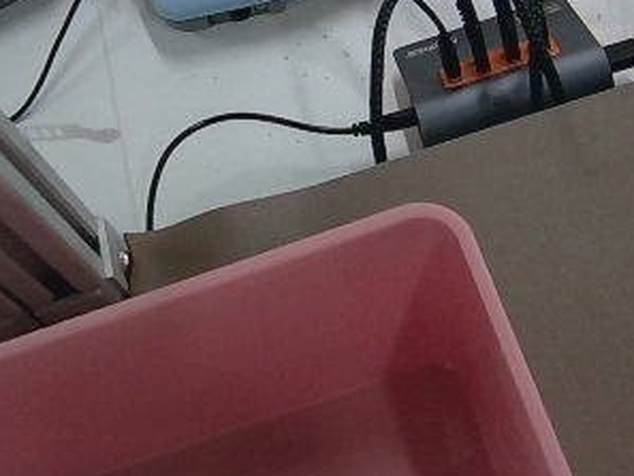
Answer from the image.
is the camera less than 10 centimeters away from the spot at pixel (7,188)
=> No
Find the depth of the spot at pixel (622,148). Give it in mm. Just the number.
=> 367
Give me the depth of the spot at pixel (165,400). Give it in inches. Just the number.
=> 12.3
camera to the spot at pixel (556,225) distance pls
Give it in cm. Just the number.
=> 36.0
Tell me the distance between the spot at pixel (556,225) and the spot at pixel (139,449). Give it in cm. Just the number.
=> 16.6
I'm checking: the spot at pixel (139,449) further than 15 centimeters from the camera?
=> Yes
